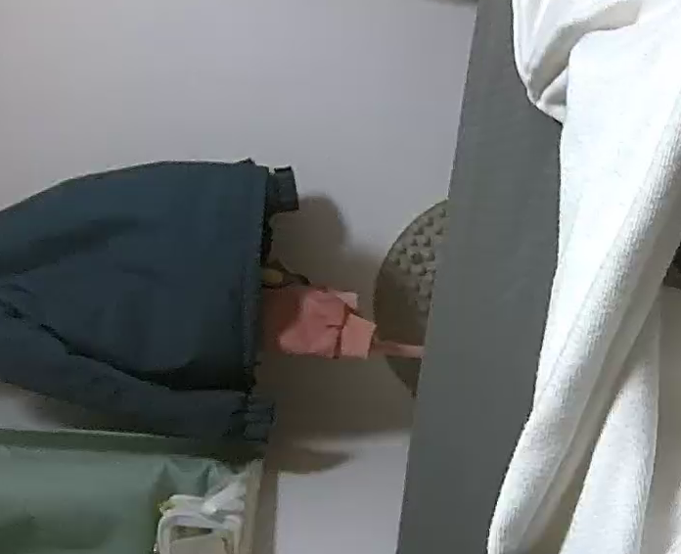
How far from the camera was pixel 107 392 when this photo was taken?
1304 millimetres

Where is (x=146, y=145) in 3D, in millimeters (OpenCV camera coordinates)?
(-453, -310, 1646)

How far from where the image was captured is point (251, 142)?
1.650 metres

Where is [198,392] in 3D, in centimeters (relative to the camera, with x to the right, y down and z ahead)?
(-26.8, 20.5, 134.2)

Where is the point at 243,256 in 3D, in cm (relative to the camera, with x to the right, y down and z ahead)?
(-18.4, -4.0, 138.3)

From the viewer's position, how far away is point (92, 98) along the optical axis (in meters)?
1.624

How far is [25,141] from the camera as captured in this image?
1634 millimetres

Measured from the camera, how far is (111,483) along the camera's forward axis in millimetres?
1308

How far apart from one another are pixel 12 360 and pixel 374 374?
0.790m

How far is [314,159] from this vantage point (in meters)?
1.660

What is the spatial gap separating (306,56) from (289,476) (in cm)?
90.7

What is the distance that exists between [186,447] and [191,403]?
0.096m

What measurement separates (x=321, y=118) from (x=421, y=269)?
41.2cm

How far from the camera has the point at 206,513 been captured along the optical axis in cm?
127.7

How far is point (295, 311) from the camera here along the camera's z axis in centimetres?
143.9

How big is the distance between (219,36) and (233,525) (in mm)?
1043

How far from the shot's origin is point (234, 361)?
52.99 inches

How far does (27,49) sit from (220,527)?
1.183 m
